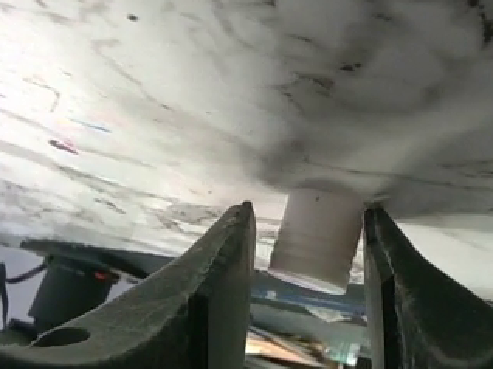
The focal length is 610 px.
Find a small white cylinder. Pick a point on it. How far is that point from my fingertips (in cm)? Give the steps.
Where the fingertips would meet: pixel (311, 220), depth ≈ 14.9 cm
Small white cylinder: pixel (313, 242), depth ≈ 14.0 cm
Forward = object depth − fingertip depth = 14.0 − 14.9 = -0.9 cm
Right of the fingertips ≈ 0.1 cm
Down from the fingertips ≈ 0.4 cm
Distance = √(forward² + right² + down²) = √((-0.9)² + 0.1² + 0.4²) = 1.0 cm
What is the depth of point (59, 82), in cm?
12.4
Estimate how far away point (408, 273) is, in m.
0.099
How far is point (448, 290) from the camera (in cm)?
9.2
